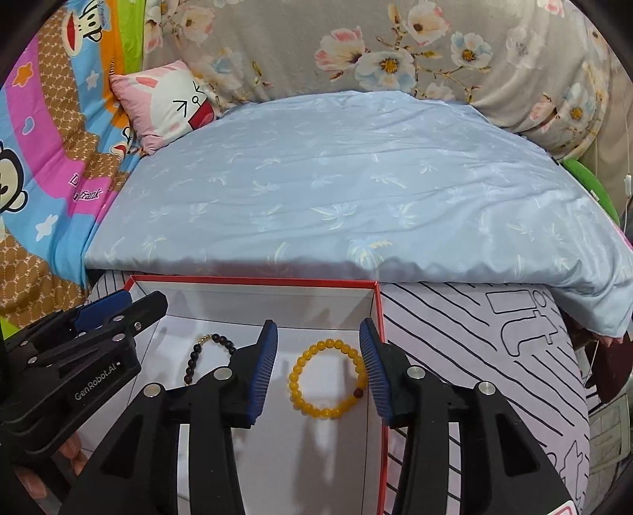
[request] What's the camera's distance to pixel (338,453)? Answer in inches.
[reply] 5.4
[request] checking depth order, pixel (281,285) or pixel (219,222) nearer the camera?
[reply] pixel (281,285)
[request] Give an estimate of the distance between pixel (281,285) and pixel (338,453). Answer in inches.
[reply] 5.2
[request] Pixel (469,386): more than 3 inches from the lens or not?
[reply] yes
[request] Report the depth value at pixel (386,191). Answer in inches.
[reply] 11.7
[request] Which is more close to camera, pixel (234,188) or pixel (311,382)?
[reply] pixel (311,382)
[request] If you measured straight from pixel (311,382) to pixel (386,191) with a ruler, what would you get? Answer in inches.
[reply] 9.5
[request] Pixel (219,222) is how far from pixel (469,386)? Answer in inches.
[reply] 12.3
